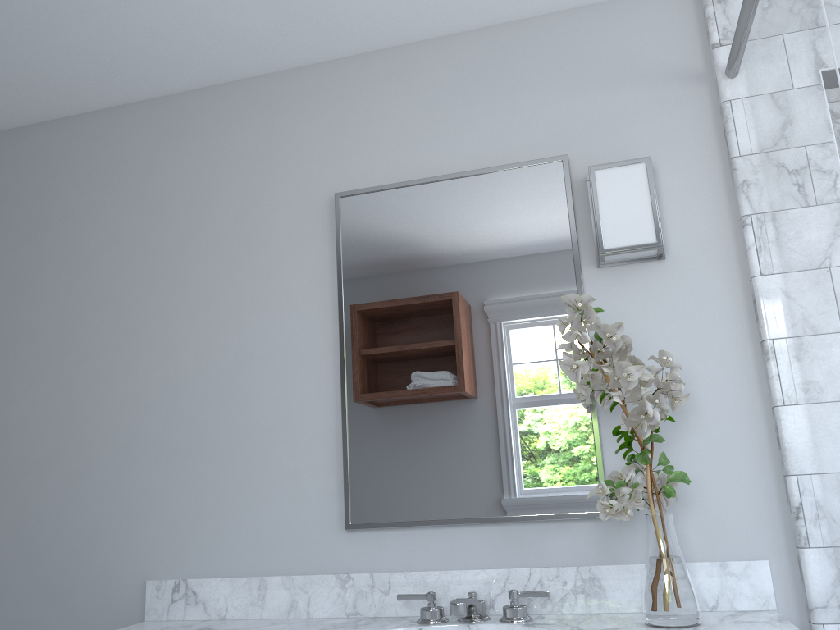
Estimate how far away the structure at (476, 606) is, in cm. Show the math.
Endpoints: (398, 600), (550, 596)
Real span ≈ 36.8 cm
Span in the image = √((550 - 398)² + (600 - 596)²) = 152 px
Focal length ≈ 730 px
Depth = focal length × real span / span in the image = 730 × 36.8 / 152 = 176.7 cm
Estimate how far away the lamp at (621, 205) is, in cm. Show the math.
Endpoints: (617, 162), (632, 262)
Real span ≈ 26.9 cm
Span in the image = √((632 - 617)² + (262 - 162)²) = 101 px
Depth = focal length × real span / span in the image = 730 × 26.9 / 101 = 194.4 cm
